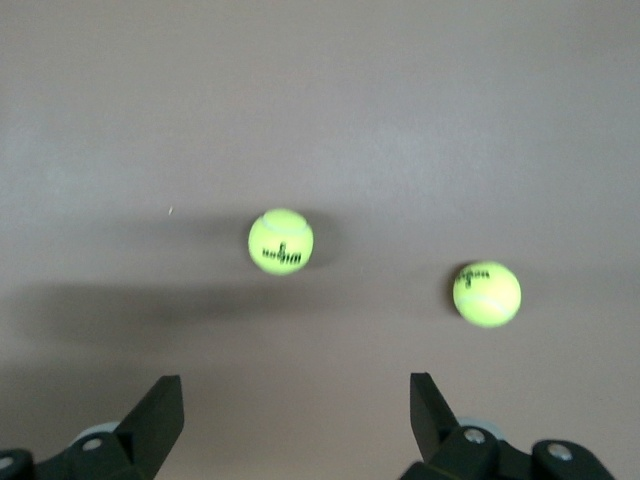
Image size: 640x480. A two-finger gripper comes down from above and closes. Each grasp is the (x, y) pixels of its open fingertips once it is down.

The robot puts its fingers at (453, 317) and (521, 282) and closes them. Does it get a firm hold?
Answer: Yes

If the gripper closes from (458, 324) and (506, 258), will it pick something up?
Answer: Yes

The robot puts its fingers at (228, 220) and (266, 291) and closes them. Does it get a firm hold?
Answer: No

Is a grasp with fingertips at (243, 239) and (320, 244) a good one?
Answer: Yes

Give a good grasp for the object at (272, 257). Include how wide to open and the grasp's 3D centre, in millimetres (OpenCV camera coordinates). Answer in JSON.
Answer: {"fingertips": [[253, 210], [311, 271]], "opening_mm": 90, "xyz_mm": [-43, -1, 418]}

